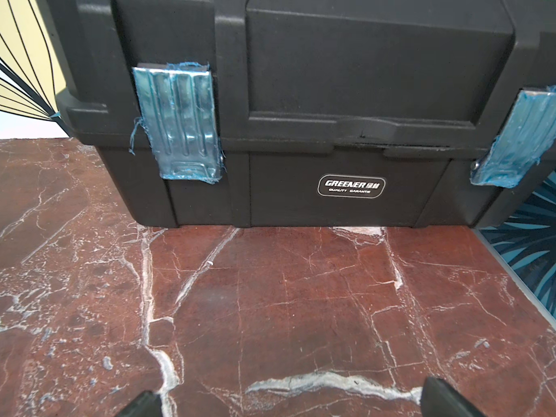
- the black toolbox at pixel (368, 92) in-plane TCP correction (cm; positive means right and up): (5.1, 8.7)
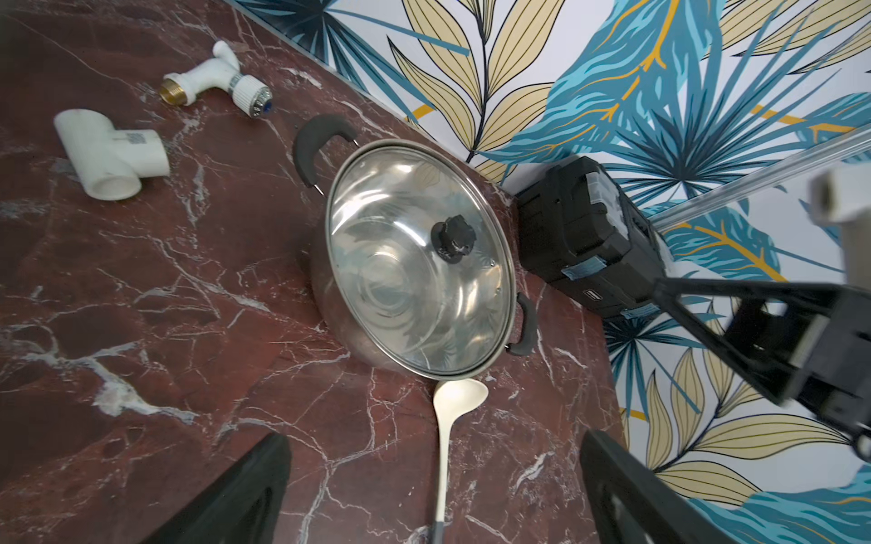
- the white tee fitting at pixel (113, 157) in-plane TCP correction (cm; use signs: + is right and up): (-26.4, 5.3)
